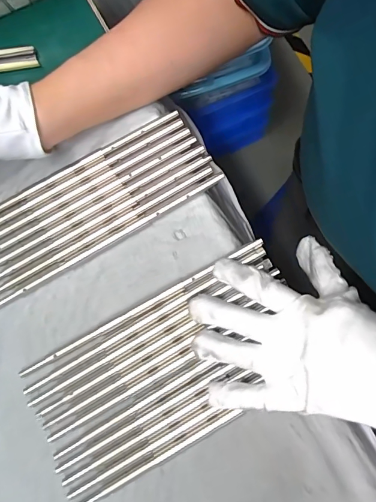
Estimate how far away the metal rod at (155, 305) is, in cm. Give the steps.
Edges: (23, 378), (263, 244)
Real size ≈ 21.8 cm
Apparent size = sqrt((263 - 23)^2 + (378 - 244)^2) = 275 px
Focal length ≈ 390 px
Distance from the camera = focal length * real size / apparent size = 390 * 21.8 / 275 = 30.9 cm
